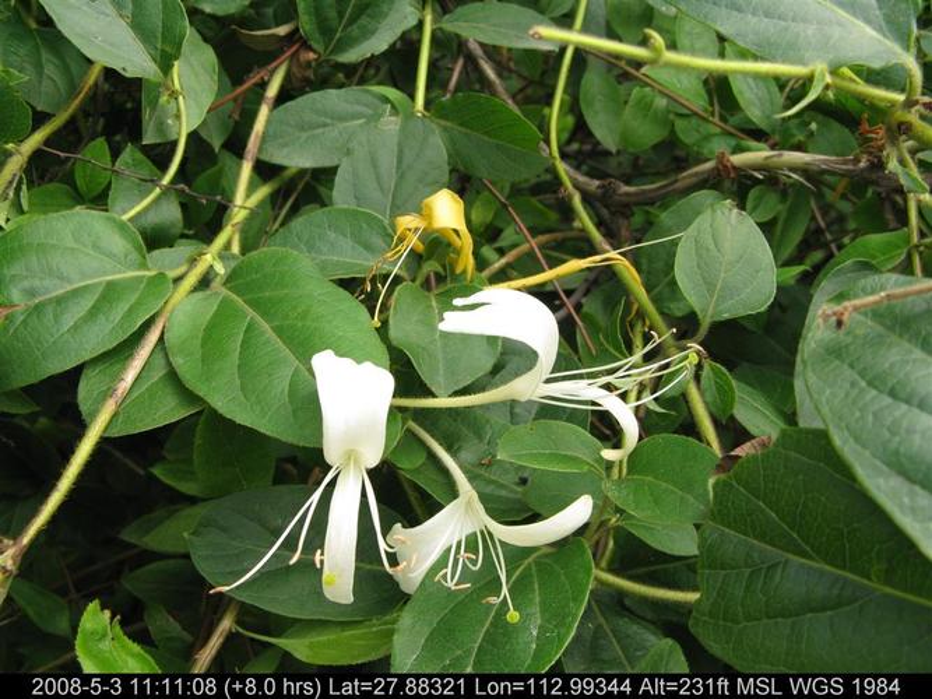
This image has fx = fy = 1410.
line length the thin twig seen at (541, 260) to the hairy stem seen at (711, 63): 0.063 m.
the thin twig seen at (541, 260) distance to camera: 0.268 m.
the white honeysuckle flower seen at (348, 462) depth (from camera): 0.207 m.
